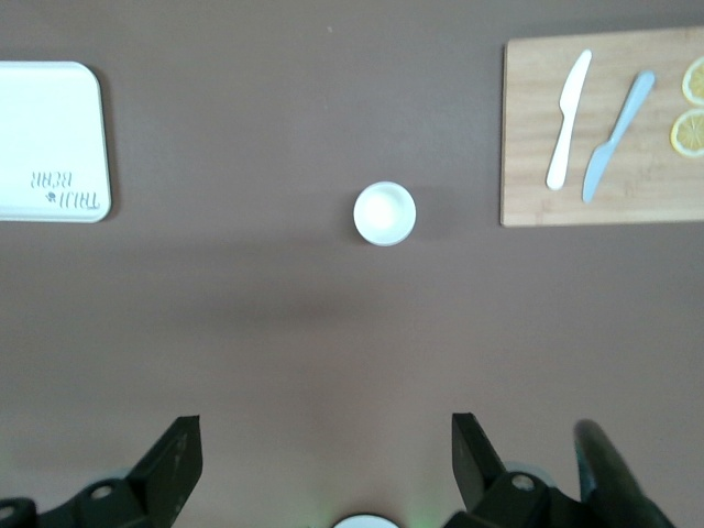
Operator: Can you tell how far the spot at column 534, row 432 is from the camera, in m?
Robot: 0.661
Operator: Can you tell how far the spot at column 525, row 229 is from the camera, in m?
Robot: 0.599
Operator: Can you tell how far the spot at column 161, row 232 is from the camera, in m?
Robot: 0.634
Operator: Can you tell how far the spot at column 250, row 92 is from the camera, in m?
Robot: 0.586
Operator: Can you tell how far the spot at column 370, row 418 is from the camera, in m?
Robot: 0.673
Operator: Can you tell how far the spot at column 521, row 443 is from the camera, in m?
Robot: 0.666
